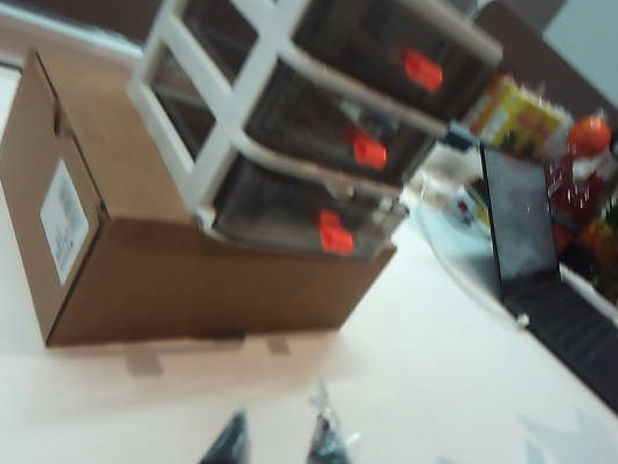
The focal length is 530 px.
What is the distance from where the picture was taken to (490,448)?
0.443 meters

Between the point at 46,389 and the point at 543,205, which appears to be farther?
the point at 543,205

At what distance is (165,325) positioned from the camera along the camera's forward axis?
0.340m

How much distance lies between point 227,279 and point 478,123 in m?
1.062

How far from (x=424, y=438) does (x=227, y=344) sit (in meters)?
0.169

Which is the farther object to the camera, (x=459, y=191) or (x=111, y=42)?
(x=459, y=191)

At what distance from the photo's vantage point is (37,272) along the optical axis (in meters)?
0.313

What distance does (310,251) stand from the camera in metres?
0.329

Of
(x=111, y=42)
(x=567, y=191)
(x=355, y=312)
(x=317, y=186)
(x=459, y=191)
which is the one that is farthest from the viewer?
(x=567, y=191)

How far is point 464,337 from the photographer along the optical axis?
22.93 inches

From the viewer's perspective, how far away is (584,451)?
0.524 m

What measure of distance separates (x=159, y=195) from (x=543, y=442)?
0.424m

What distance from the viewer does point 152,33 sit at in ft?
1.192

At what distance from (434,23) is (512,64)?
3.469 feet

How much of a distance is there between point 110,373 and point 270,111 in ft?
0.561

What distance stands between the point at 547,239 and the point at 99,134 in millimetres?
835

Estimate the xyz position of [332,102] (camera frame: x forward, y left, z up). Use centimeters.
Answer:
(27.6, -1.2, 6.8)

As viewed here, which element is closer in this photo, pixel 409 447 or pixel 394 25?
pixel 394 25

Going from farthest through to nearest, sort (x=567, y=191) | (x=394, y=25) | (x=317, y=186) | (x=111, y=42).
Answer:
(x=567, y=191), (x=111, y=42), (x=317, y=186), (x=394, y=25)

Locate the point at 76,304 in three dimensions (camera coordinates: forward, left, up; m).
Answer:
(0.287, 0.122, -0.038)

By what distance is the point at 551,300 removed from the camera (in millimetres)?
810

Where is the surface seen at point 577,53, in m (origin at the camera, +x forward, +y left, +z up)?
(1.838, -0.953, 0.635)

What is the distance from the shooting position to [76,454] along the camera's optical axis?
260 mm
